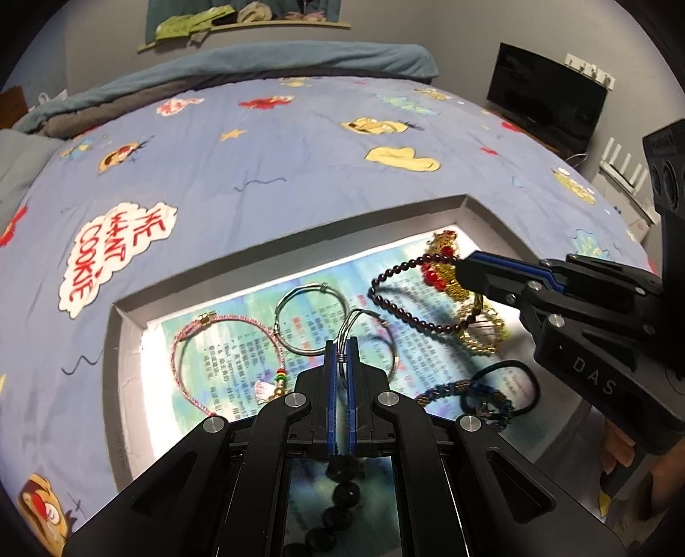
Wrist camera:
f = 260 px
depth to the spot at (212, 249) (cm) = 19.5
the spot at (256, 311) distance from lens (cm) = 16.4
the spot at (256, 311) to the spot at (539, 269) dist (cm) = 16.7
